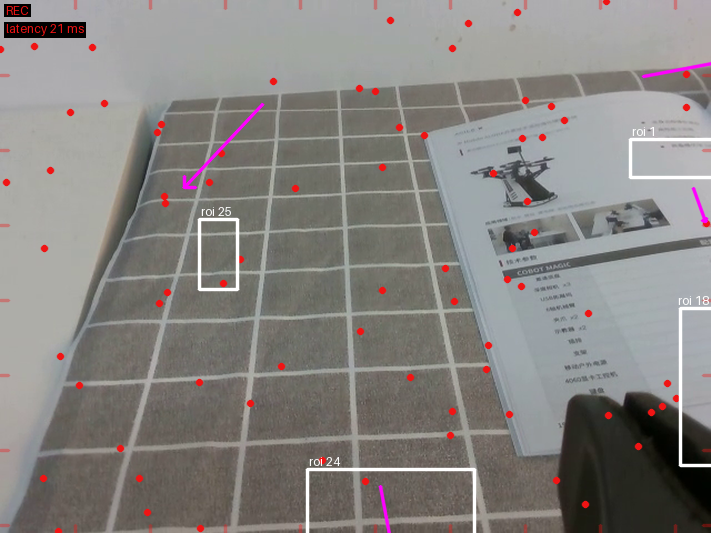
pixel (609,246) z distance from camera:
370 mm.
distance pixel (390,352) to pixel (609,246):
140 mm.
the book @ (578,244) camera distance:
375 mm.
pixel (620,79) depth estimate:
536 mm.
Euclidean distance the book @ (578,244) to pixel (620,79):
229 mm.
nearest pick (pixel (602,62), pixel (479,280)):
Pixel (479,280).
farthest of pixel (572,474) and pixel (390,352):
Pixel (390,352).
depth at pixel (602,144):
442 mm.
